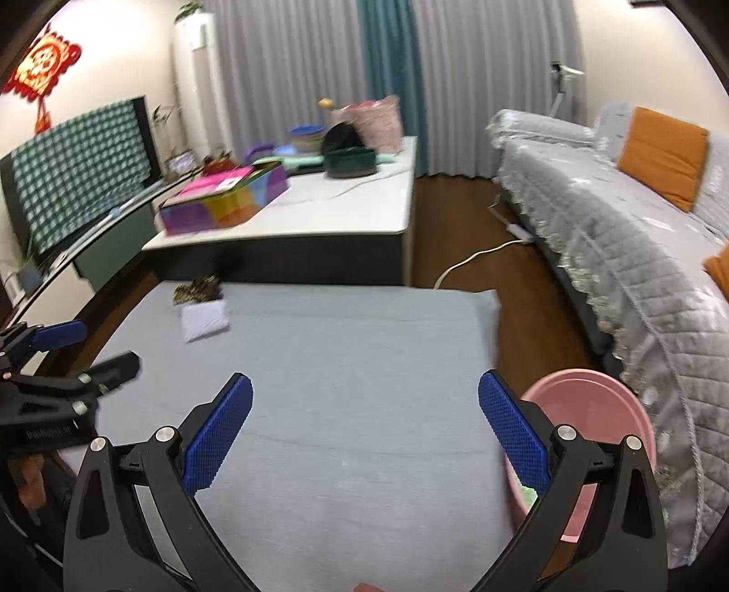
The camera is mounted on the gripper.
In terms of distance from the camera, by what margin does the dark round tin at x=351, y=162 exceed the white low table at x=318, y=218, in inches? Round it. 7
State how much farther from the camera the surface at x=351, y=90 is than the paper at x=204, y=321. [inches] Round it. 49
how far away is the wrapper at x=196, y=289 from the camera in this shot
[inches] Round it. 17
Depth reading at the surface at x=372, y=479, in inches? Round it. 9
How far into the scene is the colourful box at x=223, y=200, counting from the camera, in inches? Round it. 17
